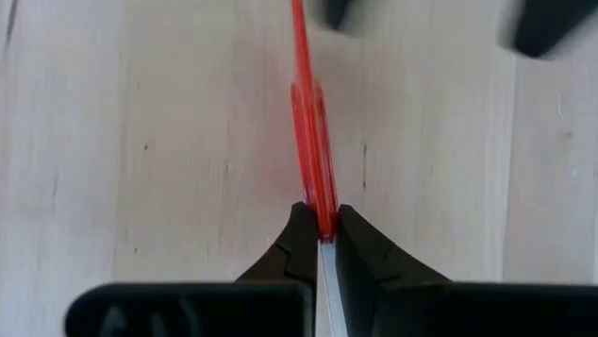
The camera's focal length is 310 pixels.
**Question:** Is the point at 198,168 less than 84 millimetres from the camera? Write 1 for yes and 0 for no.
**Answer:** 0

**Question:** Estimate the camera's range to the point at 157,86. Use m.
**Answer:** 0.135 metres from the camera.

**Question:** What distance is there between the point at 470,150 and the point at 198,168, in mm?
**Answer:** Close to 130 millimetres.

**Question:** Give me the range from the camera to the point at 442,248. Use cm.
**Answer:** That's 14.7 centimetres.

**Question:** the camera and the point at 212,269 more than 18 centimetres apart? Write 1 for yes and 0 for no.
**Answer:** 0

